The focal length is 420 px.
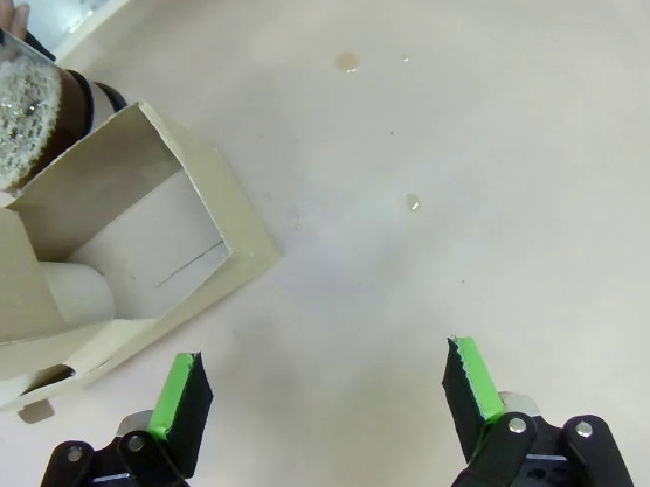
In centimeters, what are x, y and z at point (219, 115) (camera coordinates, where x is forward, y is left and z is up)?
(25.6, 6.7, 8.2)

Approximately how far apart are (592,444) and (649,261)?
201 mm

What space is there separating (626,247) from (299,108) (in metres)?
0.222

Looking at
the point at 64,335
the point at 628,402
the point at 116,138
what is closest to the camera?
the point at 64,335

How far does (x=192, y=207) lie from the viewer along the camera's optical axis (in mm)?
254

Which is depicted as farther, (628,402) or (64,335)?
(628,402)

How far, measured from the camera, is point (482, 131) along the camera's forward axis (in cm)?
23.5

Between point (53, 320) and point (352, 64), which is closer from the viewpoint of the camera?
point (53, 320)

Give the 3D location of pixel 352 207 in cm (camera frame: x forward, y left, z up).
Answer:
(24.1, -1.6, 2.1)

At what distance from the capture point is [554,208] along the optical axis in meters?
0.226

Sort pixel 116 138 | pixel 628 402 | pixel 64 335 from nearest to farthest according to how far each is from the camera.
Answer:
pixel 64 335
pixel 116 138
pixel 628 402

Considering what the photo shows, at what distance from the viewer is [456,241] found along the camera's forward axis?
0.232m

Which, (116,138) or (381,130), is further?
(381,130)

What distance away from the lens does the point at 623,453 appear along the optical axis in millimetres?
207

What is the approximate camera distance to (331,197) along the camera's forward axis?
24.3cm

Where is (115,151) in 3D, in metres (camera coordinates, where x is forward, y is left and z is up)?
(0.193, 0.106, 0.047)

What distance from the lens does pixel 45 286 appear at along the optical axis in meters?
0.163

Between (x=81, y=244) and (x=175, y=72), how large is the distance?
0.445 ft

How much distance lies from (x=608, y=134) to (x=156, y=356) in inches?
12.77

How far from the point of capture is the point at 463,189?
23.4 cm

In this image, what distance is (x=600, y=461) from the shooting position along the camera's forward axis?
7.3 centimetres

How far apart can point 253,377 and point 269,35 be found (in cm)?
21.8

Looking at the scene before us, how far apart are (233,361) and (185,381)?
0.129m
